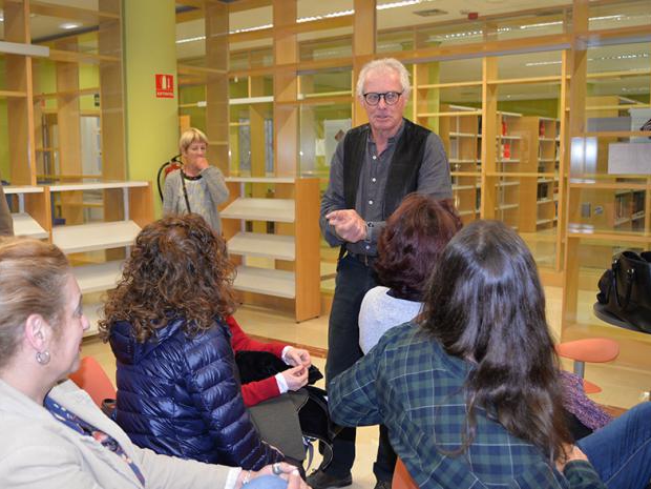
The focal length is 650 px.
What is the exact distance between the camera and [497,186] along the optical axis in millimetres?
9460

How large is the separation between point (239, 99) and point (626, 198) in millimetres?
3870

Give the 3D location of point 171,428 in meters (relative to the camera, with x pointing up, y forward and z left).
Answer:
(-0.48, 1.69, 0.40)

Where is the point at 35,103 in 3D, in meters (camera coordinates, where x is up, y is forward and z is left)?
(1.55, 7.09, 3.21)

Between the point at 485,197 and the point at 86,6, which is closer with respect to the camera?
the point at 86,6

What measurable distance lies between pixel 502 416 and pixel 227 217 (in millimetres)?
4800

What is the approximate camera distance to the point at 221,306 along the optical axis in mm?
1743

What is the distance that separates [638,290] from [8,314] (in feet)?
6.77

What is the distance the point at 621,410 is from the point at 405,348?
111 inches

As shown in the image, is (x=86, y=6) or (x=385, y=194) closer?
(x=385, y=194)

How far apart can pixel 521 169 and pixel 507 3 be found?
3.73m

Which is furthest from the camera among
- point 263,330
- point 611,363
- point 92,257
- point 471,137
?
point 471,137

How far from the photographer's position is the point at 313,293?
18.5ft

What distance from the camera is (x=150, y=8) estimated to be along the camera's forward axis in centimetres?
568

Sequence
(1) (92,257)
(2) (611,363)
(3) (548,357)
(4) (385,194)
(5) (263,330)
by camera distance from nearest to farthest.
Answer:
(3) (548,357) → (4) (385,194) → (2) (611,363) → (5) (263,330) → (1) (92,257)

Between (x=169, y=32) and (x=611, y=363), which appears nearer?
(x=611, y=363)

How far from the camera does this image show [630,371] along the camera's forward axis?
14.2 feet

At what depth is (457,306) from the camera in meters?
1.23

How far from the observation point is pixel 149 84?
5.72 m

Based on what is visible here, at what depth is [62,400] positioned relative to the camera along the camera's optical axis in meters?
1.29

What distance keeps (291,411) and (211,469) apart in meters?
0.52

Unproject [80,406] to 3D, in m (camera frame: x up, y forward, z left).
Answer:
(-0.33, 1.30, 0.50)

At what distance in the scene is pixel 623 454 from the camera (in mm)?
1660
